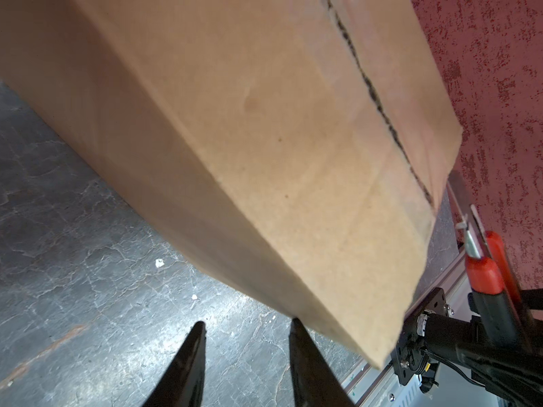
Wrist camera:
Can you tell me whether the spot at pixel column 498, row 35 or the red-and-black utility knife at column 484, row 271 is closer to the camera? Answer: The red-and-black utility knife at column 484, row 271
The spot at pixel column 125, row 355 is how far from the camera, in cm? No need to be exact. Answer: About 17 centimetres
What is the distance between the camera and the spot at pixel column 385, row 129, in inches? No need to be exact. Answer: About 4 inches
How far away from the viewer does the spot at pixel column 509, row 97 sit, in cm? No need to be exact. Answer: About 53 centimetres
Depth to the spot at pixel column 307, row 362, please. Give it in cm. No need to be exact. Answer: About 7 centimetres
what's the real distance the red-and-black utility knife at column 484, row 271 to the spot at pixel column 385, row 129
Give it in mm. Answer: About 98 millimetres
